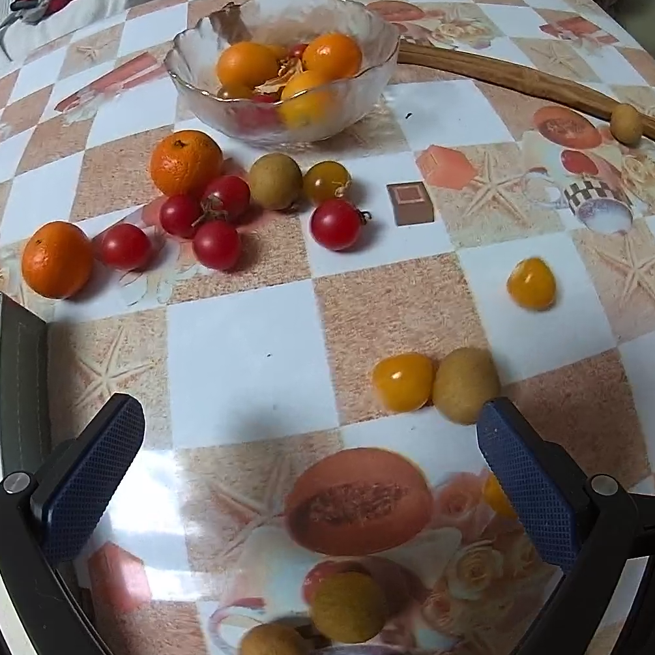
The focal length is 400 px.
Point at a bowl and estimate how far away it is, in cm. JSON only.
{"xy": [284, 14], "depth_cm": 22.7}
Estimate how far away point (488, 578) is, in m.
0.109
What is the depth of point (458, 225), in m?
0.179
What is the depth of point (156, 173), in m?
0.182
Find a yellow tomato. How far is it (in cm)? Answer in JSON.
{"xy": [403, 378], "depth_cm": 13.3}
